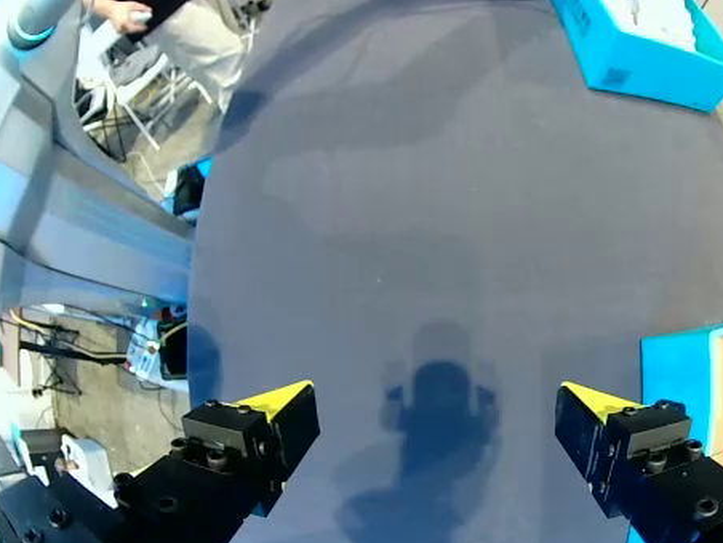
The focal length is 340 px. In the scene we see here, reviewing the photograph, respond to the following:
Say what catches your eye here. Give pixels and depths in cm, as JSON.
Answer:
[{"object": "table", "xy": [432, 409], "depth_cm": 36.9}]

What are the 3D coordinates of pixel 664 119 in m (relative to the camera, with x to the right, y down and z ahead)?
(0.499, -0.269, 0.355)

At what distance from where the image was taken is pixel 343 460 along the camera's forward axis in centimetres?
38.2

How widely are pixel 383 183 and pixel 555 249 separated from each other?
0.243 m

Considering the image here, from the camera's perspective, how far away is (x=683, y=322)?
0.299 metres

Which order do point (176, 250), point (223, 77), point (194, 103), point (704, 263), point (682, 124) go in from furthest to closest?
1. point (194, 103)
2. point (223, 77)
3. point (176, 250)
4. point (682, 124)
5. point (704, 263)

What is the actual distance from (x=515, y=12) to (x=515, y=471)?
2.570 feet

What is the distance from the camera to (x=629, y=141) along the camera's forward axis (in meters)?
0.367

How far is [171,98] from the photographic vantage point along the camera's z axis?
1785 millimetres

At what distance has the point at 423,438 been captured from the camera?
365 mm

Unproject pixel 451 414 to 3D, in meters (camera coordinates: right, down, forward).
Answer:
(0.100, 0.170, 0.363)

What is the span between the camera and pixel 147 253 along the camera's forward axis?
695mm

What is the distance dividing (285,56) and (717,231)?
835 mm

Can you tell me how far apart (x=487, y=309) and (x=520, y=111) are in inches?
11.83

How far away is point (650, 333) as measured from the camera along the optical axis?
12.33 inches

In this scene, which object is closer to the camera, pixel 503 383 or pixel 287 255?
pixel 503 383

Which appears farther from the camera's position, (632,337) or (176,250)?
(176,250)

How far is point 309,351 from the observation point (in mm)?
419
